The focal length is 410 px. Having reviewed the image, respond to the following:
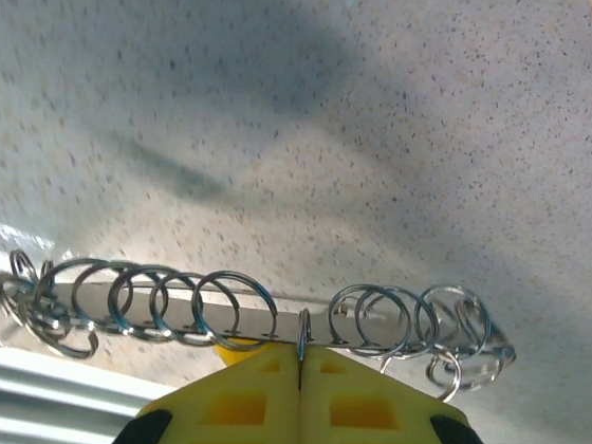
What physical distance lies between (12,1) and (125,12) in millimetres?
52

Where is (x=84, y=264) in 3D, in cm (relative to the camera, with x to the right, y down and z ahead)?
(-12.5, 2.5, 24.1)

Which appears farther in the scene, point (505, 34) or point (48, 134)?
point (505, 34)

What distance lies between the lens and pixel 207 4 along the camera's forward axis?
22.9 centimetres

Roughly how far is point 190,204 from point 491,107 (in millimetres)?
236

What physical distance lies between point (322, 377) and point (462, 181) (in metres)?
0.284

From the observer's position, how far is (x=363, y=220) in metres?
0.301

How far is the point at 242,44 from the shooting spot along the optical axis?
241 millimetres

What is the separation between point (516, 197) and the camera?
0.347 meters

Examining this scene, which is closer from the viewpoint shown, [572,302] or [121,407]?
[121,407]

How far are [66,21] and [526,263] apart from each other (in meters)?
0.394

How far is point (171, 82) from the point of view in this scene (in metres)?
0.233

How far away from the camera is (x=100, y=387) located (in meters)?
0.269

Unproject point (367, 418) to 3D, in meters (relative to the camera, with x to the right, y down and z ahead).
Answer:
(0.013, 0.035, 0.073)

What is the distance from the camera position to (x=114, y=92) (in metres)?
0.224

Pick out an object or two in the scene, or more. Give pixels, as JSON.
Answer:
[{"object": "band", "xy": [263, 319]}]

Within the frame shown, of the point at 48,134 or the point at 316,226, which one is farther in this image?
the point at 316,226

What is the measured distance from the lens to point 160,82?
231mm
